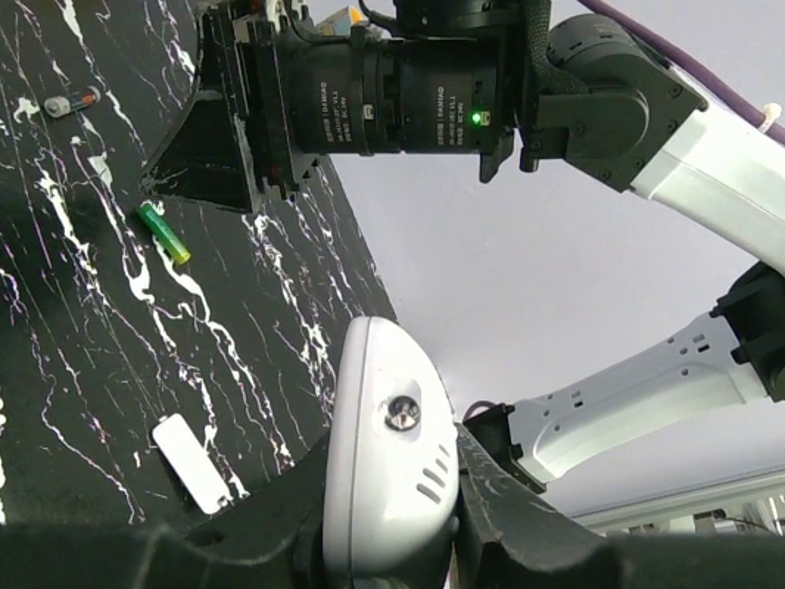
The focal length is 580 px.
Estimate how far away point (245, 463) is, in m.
0.388
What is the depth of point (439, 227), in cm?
79.8
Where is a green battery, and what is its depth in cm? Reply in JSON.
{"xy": [167, 239], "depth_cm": 37.6}
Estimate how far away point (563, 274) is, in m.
0.778
